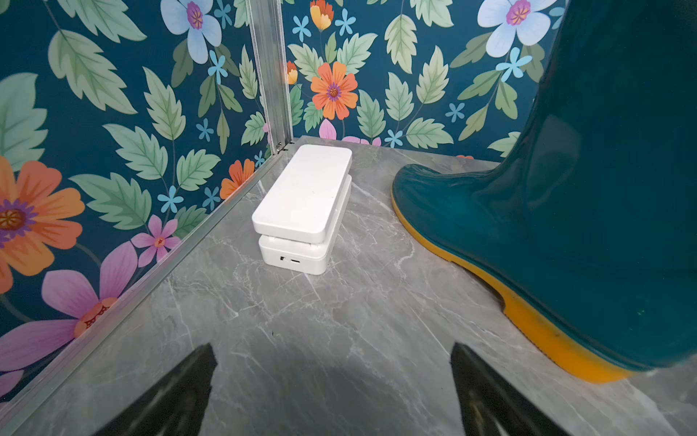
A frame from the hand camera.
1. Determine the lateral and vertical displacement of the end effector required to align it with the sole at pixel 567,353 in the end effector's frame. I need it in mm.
right by 157 mm, then down by 64 mm
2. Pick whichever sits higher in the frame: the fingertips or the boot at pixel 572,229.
the boot at pixel 572,229
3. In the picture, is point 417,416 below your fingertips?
yes
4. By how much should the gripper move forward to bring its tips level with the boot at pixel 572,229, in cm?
7.1 cm
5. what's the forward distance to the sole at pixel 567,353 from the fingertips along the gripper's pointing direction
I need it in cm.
4.7 cm
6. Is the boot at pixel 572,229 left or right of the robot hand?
right
